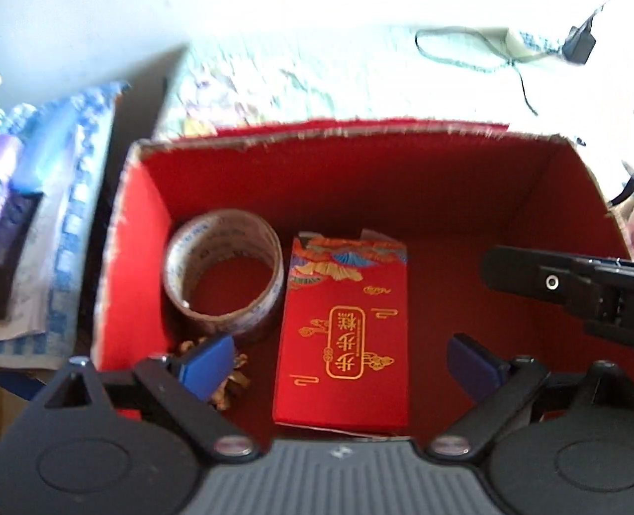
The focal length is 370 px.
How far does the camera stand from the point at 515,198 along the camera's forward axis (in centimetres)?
26.8

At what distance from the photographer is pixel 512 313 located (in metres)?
0.276

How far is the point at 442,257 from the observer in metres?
0.303

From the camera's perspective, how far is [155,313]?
21.0 centimetres

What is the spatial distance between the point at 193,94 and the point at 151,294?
0.315 meters

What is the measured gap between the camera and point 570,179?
0.697ft

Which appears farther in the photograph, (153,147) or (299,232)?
(299,232)

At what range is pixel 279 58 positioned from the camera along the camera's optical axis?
0.459 m

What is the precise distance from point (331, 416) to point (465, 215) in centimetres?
19.0

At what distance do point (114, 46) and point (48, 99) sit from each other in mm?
186

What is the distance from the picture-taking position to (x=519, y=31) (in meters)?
0.495

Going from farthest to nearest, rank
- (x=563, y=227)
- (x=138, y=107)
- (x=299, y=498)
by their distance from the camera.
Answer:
(x=138, y=107), (x=563, y=227), (x=299, y=498)

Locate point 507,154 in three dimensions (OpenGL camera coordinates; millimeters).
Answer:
(130, 71, -224)

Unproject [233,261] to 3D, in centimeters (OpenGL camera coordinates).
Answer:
(-6.8, -0.3, -29.7)

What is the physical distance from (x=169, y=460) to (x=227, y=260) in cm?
25.0

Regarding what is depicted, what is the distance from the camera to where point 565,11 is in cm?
45.6

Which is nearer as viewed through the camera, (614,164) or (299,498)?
(299,498)

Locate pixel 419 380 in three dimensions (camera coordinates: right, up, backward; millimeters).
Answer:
(73, -90, -252)

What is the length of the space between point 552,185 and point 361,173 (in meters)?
0.148

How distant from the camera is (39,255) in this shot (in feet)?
1.024

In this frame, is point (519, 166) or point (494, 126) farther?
point (519, 166)

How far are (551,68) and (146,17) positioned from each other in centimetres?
67.2

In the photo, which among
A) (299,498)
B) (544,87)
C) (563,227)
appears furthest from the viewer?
(544,87)
